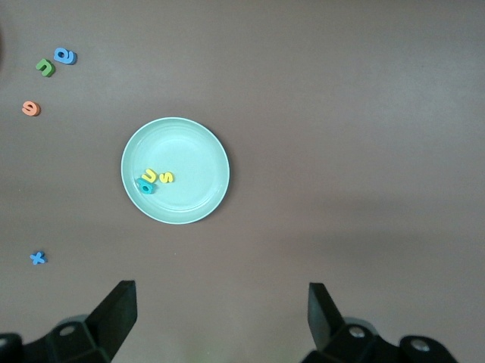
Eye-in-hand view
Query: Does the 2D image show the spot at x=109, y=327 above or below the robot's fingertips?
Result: below
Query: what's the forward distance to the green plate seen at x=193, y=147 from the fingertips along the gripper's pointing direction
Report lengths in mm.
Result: 397
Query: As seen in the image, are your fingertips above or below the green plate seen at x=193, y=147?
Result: below
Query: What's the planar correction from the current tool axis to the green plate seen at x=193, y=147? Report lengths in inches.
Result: left: 3.2, up: 3.1
